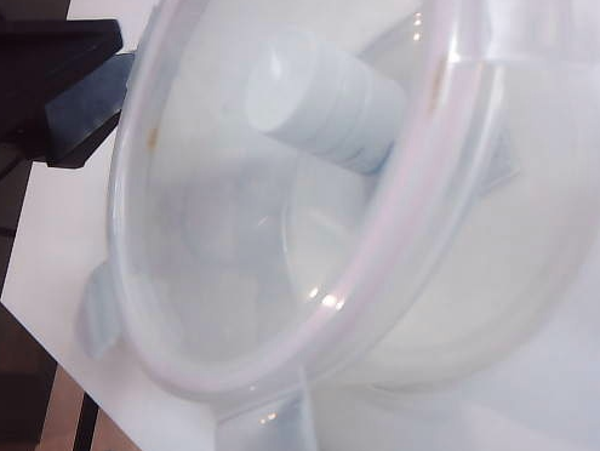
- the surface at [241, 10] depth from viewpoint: 19.3cm
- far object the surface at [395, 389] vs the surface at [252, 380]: the surface at [395, 389]
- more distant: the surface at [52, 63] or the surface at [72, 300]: the surface at [72, 300]
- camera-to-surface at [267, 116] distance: 15.1cm
